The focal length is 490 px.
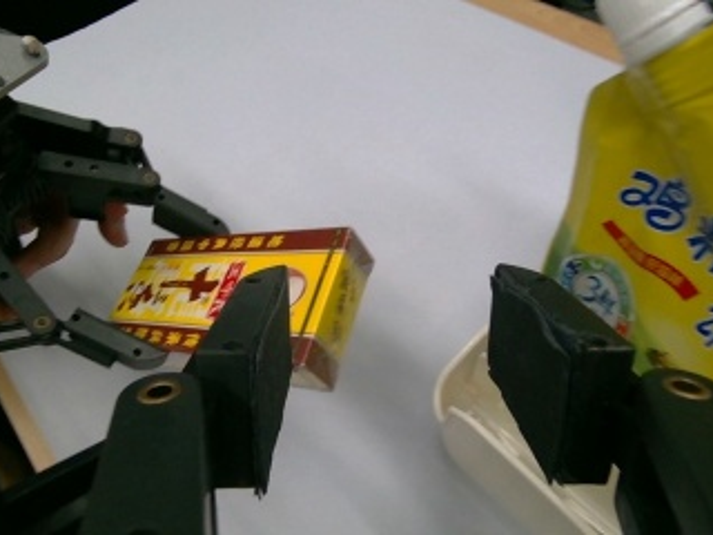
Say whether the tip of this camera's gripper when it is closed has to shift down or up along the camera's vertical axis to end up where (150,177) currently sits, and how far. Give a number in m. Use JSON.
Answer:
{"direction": "up", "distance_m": 0.048}

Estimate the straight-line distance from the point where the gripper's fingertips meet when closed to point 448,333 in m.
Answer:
0.188

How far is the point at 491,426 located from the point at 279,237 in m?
0.146

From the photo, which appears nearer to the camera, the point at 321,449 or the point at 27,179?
the point at 27,179

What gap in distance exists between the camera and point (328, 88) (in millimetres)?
429

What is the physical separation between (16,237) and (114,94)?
0.892 feet

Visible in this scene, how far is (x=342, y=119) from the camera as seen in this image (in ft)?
1.330

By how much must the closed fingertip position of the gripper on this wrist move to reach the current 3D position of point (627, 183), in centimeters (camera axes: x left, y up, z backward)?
(-8.5, 3.5, -5.3)

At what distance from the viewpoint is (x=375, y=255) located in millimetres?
327

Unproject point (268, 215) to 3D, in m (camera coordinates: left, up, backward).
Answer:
(0.064, 0.038, -0.353)

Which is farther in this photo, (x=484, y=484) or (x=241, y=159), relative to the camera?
(x=241, y=159)

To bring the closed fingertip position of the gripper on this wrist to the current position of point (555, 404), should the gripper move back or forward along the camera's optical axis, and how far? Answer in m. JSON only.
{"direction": "back", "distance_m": 0.037}

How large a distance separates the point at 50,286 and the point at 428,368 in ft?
0.867

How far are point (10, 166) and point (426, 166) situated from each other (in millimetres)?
263

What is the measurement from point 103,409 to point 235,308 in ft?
0.814

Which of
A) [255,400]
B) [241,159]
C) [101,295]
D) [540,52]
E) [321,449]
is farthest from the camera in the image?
[540,52]

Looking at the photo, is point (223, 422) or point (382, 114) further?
point (382, 114)

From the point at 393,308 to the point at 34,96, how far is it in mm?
409

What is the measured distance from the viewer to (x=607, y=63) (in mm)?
421

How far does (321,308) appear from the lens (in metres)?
0.170

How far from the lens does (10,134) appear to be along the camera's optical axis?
0.197m

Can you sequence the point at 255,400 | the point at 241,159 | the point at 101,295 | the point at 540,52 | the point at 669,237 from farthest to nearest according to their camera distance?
the point at 540,52 > the point at 241,159 > the point at 101,295 > the point at 669,237 > the point at 255,400

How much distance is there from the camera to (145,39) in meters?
0.495

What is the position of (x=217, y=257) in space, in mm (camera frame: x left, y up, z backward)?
(61, 4, -211)

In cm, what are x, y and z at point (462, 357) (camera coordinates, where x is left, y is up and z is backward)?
(-4.9, -4.2, -22.7)

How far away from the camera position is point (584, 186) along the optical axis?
0.601 feet

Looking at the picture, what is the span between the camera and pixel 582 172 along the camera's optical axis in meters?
0.183
